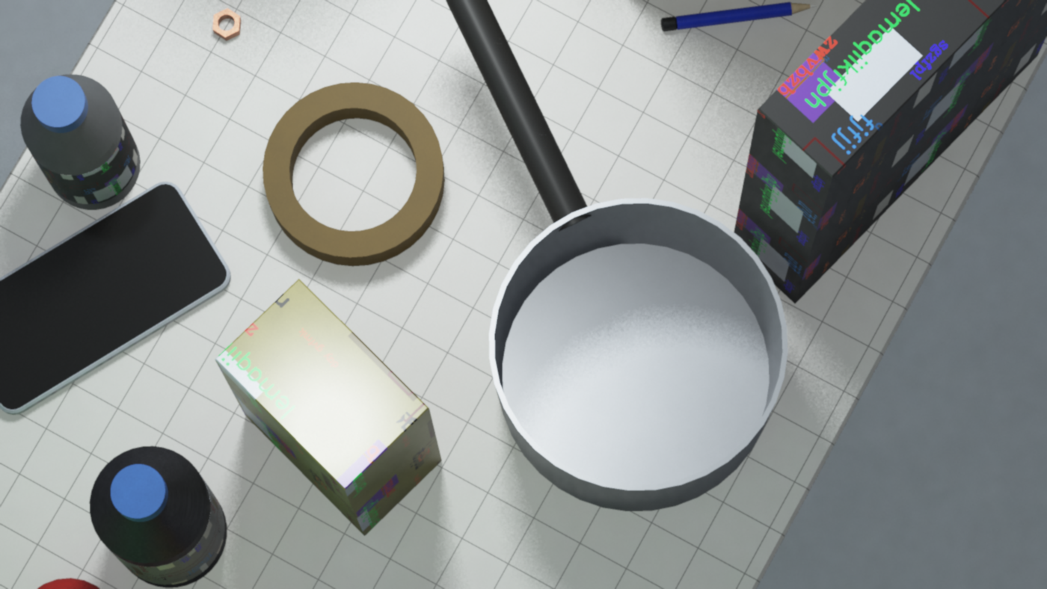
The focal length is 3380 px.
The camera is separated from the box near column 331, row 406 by 183 cm.
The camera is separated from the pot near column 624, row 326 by 202 cm.
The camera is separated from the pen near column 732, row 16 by 205 cm.
